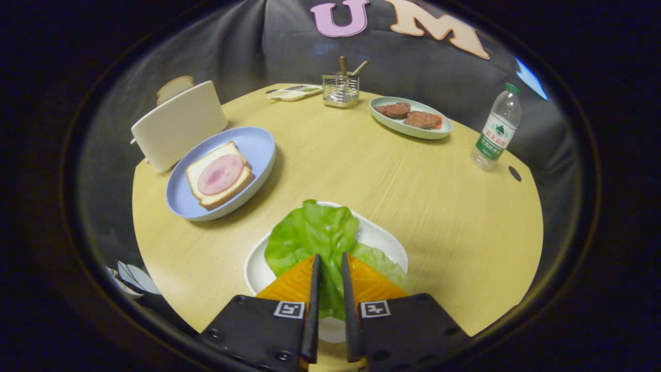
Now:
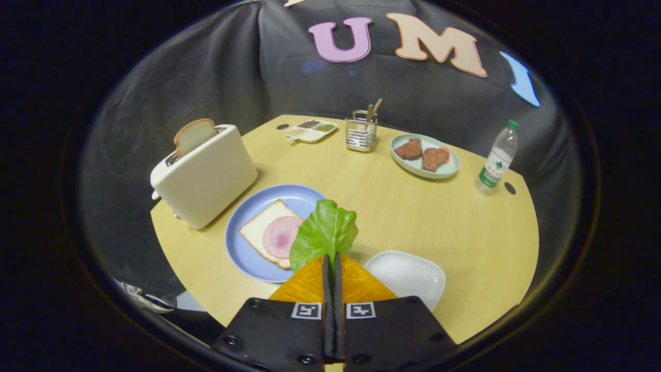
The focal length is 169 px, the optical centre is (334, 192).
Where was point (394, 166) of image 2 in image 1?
[372, 122]
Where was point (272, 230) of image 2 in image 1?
[211, 167]
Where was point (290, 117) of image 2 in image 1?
[283, 85]
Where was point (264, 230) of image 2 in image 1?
[204, 168]
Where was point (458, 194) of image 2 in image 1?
[446, 158]
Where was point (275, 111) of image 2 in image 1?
[270, 80]
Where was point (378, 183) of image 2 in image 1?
[346, 135]
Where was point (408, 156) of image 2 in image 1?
[389, 113]
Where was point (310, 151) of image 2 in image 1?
[286, 107]
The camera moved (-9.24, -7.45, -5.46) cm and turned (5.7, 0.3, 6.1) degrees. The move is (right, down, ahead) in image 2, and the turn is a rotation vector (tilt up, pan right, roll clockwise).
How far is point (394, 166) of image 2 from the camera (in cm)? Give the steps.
Same point in image 1: (372, 122)
Lens distortion: too large to triangulate
Depth ~ 41.5 cm
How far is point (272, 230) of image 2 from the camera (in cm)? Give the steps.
Same point in image 1: (211, 167)
Lens distortion: too large to triangulate
Depth ~ 26.8 cm
